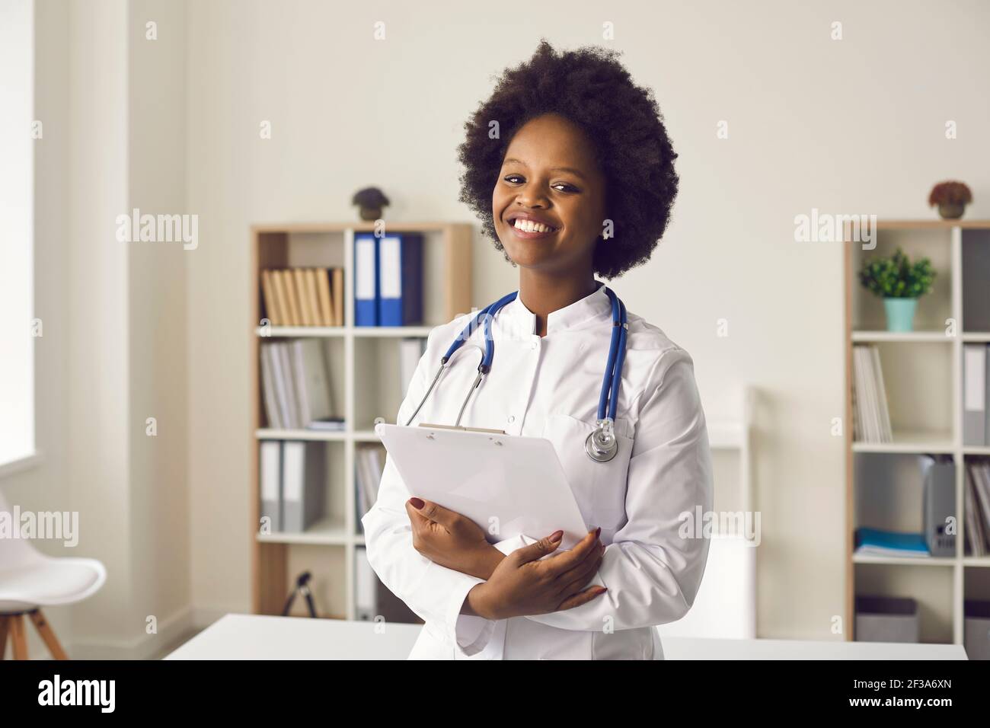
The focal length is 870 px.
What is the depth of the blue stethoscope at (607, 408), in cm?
105.1
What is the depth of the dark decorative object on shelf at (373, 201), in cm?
324.6
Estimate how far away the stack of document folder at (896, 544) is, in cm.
308.0
